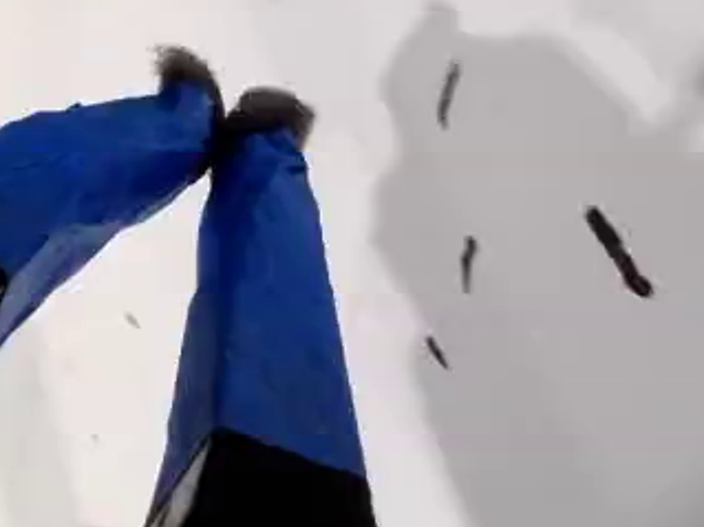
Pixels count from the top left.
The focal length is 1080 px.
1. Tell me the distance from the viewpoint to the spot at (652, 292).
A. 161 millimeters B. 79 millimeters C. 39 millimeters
A
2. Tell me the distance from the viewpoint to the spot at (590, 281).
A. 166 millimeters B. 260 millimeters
A
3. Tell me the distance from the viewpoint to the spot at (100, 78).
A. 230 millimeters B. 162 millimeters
A
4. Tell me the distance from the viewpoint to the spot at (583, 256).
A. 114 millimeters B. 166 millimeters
B
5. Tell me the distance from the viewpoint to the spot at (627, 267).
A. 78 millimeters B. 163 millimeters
B
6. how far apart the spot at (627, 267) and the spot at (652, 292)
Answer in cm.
0.5 centimeters
